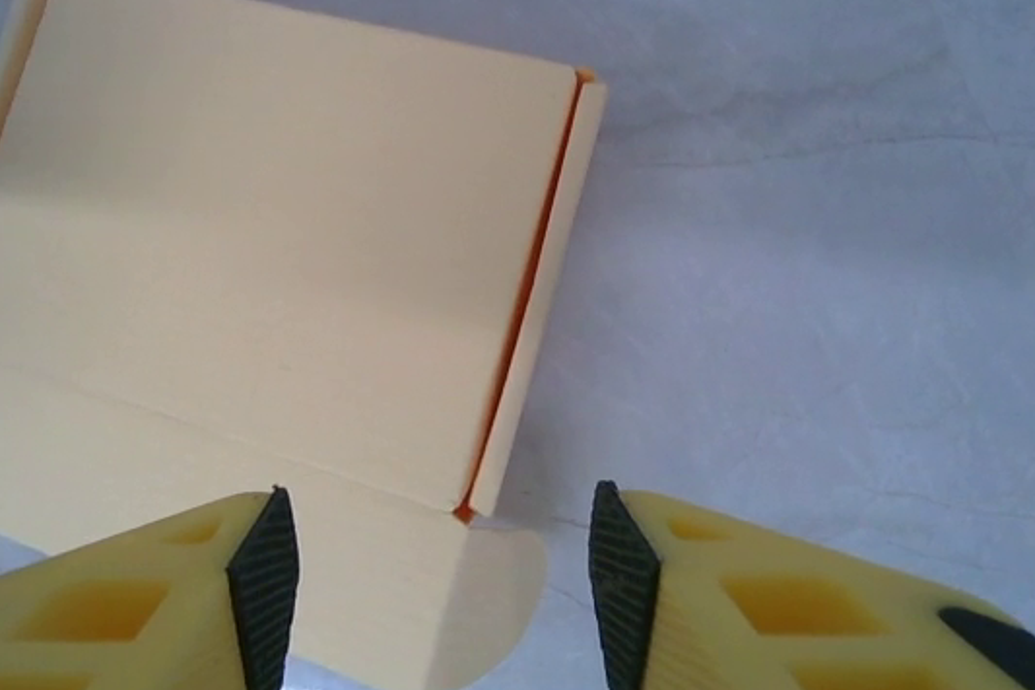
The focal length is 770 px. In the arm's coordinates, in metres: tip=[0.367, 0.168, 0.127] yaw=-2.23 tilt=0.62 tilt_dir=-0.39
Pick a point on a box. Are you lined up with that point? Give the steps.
Box: pixel (255, 236)
Spot straight below the gripper: (504, 453)
Offset right in the picture ≈ -0.057 m
Offset up in the picture ≈ 0.049 m
Picture right, in the arm's axes = (cos(yaw), sin(yaw)) = (cos(-2.23), sin(-2.23)) = (-0.612, -0.790)
Picture up, in the arm's axes = (-sin(yaw), cos(yaw)) = (0.790, -0.612)
Move = offset right × picture right + offset up × picture up = -0.057 × (-0.612, -0.790) + 0.049 × (0.790, -0.612) = (0.074, 0.015) m
Target = tip + move = (0.367, 0.168) + (0.074, 0.015) = (0.441, 0.183) m
Distance to move = √(0.074² + 0.015²) = 0.076 m
Lined up (within 0.02 m)? 0.076 ≥ 0.02, so no
